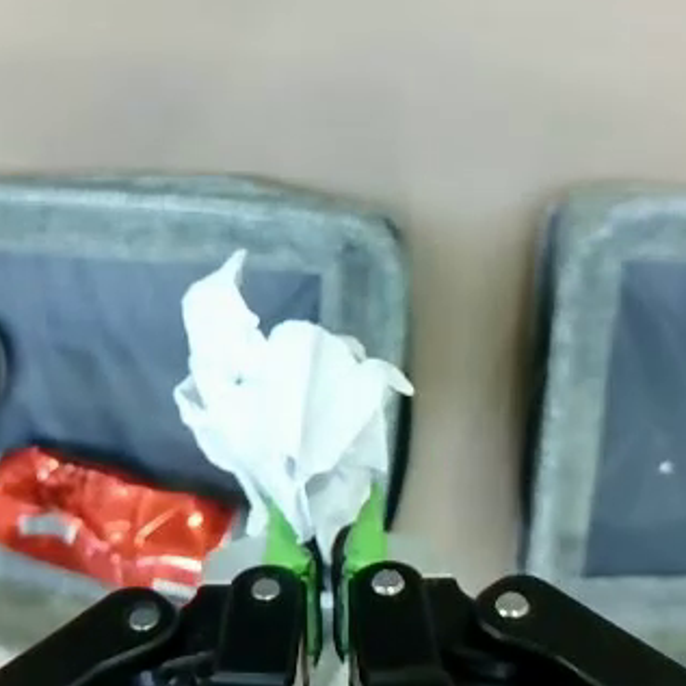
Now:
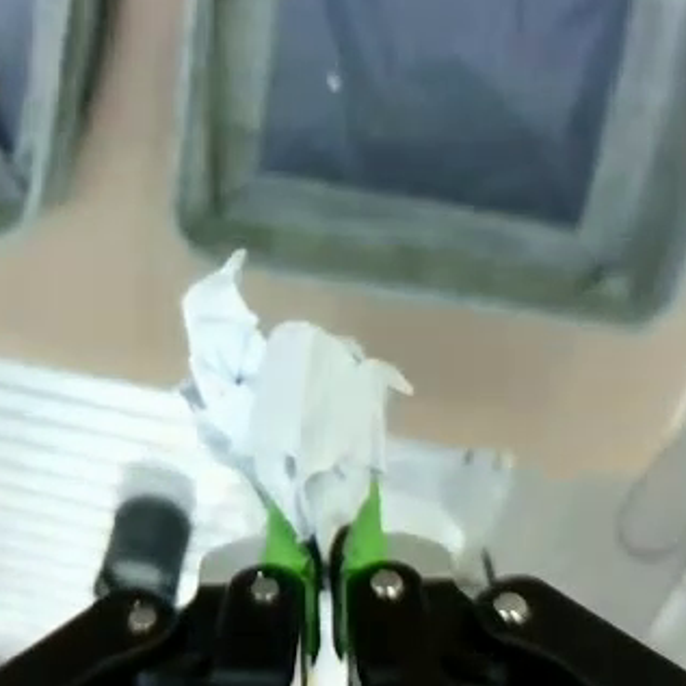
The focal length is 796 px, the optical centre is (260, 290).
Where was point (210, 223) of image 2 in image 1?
hidden
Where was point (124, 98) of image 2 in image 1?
[423, 511]
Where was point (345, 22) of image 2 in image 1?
[676, 398]
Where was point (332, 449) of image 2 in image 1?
moved
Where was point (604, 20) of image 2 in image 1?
out of view
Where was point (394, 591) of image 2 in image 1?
on the gripper
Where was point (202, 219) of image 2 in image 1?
hidden
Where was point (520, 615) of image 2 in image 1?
on the gripper
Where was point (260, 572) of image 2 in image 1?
on the gripper
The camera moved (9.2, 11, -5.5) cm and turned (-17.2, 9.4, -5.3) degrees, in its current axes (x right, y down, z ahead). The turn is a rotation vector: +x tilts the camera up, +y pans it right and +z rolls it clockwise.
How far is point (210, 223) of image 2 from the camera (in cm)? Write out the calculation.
Same point in image 1: hidden, so can't triangulate
Estimated depth ≈ 44.2 cm
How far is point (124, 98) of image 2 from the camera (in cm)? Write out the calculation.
Same point in image 1: (423, 511)
Lens distortion: too large to triangulate
Estimated depth ≈ 46.0 cm
